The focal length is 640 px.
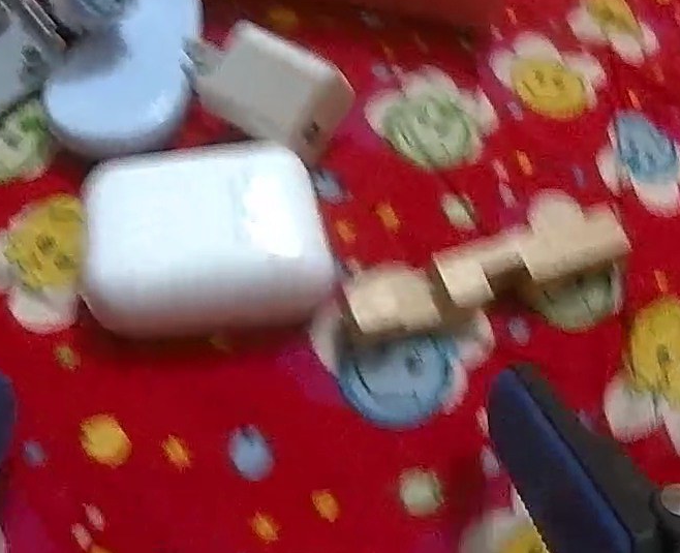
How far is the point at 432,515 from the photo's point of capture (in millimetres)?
125

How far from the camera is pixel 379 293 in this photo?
14.3 centimetres

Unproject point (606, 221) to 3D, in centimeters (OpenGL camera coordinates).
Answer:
(7.0, 1.3, -15.7)

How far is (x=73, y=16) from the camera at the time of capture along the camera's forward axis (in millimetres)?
155

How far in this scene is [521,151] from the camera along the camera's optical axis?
179 millimetres

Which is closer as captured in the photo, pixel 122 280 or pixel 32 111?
pixel 122 280

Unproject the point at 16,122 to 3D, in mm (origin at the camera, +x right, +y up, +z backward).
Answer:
(-94, 44, -165)

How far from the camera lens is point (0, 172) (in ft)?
0.51

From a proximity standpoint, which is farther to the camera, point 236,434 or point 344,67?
point 344,67

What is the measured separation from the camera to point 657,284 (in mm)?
154

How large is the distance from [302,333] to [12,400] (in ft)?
0.21

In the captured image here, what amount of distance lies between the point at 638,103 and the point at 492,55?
0.05 metres

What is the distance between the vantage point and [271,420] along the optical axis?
0.13 m

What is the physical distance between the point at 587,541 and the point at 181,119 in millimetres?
141

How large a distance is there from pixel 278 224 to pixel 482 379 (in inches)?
2.28

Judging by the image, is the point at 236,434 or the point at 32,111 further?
the point at 32,111

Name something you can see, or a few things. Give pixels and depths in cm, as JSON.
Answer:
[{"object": "white square charger plug", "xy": [276, 92], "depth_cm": 15.2}, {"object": "white rounded earbud case", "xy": [205, 235], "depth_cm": 13.1}]

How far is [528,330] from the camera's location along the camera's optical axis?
0.15 metres
